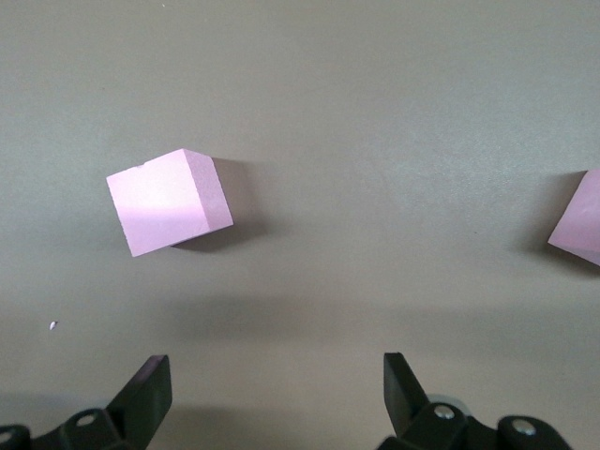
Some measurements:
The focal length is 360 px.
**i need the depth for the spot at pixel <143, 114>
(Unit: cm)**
30.4 cm

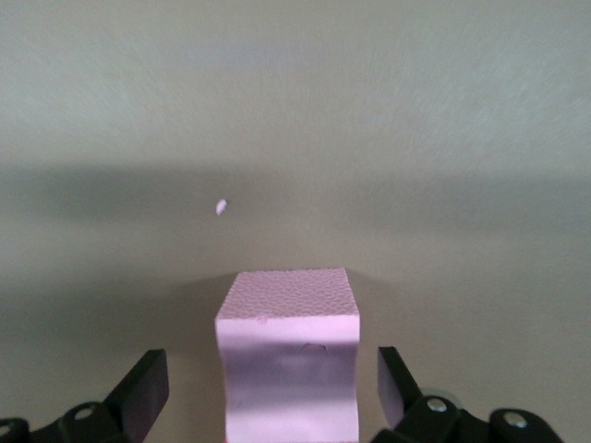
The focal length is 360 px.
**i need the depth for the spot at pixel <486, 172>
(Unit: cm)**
18.6 cm

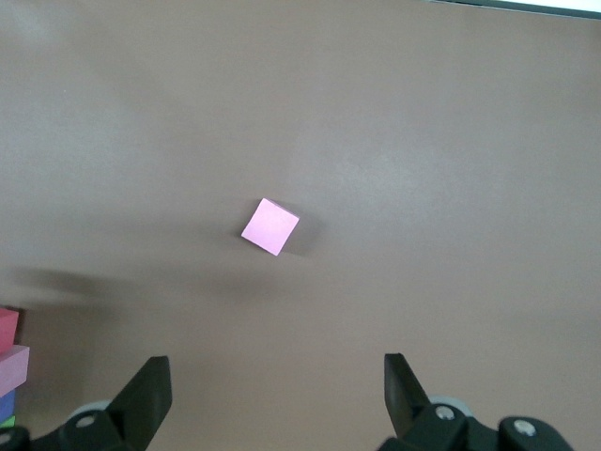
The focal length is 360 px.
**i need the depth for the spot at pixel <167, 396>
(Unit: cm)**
14.8 cm

